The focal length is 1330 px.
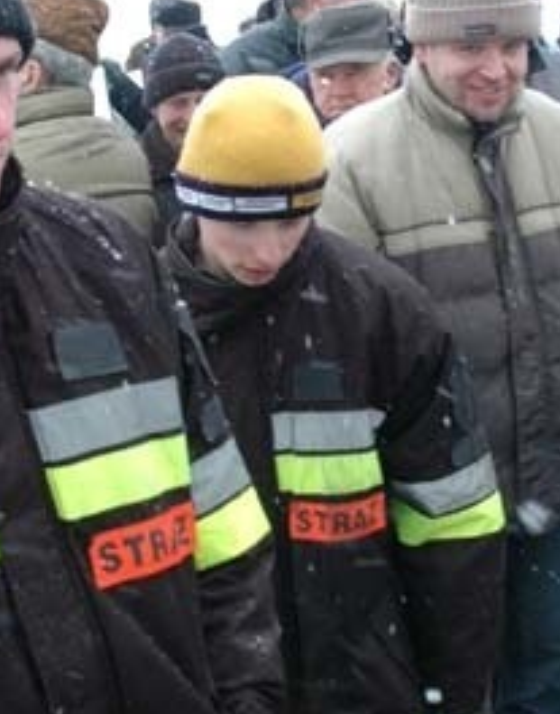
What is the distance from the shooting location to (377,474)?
93.4 inches

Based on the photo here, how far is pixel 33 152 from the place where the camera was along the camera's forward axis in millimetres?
3713

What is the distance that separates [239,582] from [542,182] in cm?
138

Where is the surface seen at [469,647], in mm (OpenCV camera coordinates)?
(360, 552, 2476)

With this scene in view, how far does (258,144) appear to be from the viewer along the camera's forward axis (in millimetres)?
2200

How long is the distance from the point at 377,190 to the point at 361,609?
0.95 metres

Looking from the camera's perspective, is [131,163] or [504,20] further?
[131,163]

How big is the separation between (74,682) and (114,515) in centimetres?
21

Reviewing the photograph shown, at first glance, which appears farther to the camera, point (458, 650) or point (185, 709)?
point (458, 650)

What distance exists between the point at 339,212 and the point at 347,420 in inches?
27.8

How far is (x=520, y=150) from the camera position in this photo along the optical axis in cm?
291

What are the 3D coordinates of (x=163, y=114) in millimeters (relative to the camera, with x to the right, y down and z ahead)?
(-415, -860, 4889)

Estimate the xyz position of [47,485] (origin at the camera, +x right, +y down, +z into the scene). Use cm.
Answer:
(-28, 16, 162)

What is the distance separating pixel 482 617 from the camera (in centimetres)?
247

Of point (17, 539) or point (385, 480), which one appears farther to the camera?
point (385, 480)

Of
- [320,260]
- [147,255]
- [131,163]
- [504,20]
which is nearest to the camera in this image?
[147,255]

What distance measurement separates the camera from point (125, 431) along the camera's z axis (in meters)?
1.69

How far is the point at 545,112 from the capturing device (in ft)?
9.79

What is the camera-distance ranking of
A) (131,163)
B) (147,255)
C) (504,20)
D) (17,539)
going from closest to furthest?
(17,539)
(147,255)
(504,20)
(131,163)

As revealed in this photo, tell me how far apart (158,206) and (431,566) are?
2099 millimetres

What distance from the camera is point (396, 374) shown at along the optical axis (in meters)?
2.36

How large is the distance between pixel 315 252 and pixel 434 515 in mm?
521

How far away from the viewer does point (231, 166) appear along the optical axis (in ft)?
7.26
